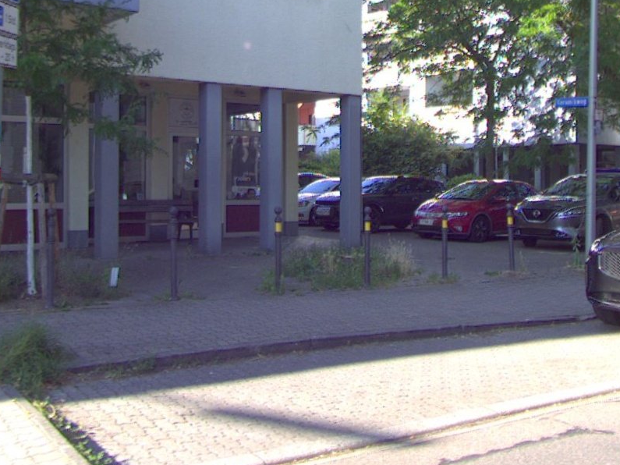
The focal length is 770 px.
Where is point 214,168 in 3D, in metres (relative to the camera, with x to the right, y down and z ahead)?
(-1.94, -1.26, 15.42)

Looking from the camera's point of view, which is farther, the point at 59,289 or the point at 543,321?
the point at 543,321

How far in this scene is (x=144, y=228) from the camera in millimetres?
14696

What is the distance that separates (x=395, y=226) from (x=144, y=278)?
13.1 meters

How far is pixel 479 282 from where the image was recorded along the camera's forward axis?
11.5 meters

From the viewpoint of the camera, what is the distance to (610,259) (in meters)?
8.75

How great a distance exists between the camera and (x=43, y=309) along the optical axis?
8.18 meters

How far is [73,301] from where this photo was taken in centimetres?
867

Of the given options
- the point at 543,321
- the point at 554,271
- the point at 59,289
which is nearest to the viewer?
the point at 59,289

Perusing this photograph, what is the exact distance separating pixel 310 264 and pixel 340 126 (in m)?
5.57

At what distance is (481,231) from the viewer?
18.7m

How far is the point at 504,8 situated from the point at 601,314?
7238mm

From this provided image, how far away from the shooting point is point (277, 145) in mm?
16633

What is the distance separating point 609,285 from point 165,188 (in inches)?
354

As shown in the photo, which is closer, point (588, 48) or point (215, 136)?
point (588, 48)

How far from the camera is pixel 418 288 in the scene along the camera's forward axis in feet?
35.2

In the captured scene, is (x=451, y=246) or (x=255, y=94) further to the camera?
(x=451, y=246)

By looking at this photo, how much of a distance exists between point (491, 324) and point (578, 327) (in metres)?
1.14

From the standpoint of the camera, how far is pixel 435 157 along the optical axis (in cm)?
3481

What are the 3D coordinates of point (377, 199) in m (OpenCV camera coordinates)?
(1.73, -0.86, 20.59)

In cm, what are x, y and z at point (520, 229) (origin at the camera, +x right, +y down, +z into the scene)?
(447, -8, 1698)

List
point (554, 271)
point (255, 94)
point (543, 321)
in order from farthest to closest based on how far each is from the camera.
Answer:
point (255, 94)
point (554, 271)
point (543, 321)

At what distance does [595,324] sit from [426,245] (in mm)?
6766
